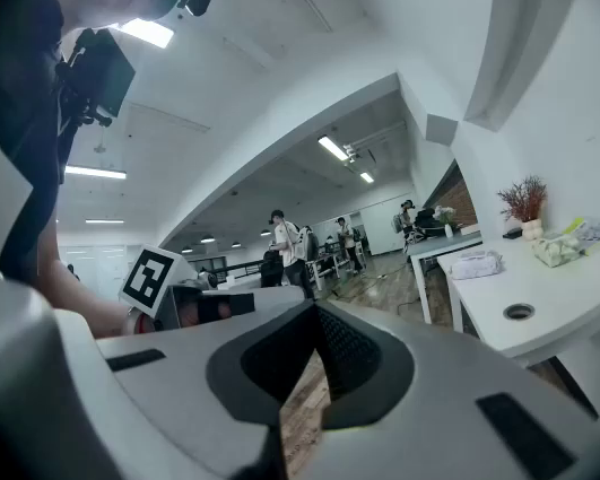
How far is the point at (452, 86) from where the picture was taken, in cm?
About 48.8cm.
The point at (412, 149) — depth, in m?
I'd say 2.781m.
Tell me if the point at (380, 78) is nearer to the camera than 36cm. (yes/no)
No
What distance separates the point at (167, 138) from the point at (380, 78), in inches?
roughly 136.2in
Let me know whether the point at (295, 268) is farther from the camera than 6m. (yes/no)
No
